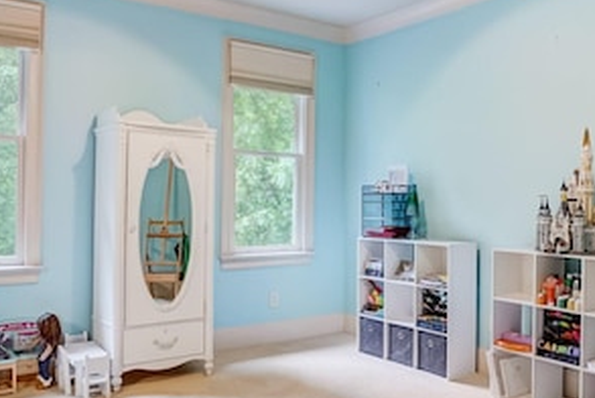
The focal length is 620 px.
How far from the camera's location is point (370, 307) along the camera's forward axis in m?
4.70

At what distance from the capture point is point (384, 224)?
4638mm

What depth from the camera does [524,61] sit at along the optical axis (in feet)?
12.6

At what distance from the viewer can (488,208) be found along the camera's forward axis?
13.5ft

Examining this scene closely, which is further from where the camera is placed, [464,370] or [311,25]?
[311,25]

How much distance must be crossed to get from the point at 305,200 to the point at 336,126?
0.71 m

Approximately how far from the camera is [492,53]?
407 centimetres

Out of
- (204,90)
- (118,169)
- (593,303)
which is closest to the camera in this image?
(593,303)

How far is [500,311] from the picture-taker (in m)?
3.78

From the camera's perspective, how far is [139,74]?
4399 millimetres

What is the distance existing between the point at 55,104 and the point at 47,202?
0.63 meters

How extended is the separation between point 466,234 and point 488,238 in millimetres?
191

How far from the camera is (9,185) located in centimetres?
399

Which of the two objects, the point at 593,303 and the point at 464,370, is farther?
the point at 464,370

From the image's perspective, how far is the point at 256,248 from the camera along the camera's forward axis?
5.00 meters

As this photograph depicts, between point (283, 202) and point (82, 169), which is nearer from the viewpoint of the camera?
point (82, 169)

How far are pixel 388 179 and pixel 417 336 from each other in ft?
4.23

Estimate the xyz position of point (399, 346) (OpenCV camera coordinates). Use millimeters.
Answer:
(728, 1037, 4357)

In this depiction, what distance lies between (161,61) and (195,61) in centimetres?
27

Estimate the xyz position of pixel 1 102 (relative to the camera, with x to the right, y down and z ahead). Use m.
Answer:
(-1.85, -0.61, 3.96)

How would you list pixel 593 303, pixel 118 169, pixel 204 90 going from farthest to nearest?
pixel 204 90, pixel 118 169, pixel 593 303

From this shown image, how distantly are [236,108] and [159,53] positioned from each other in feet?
2.43

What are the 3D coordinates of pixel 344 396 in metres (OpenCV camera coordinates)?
(0.28, 1.16, 3.64)
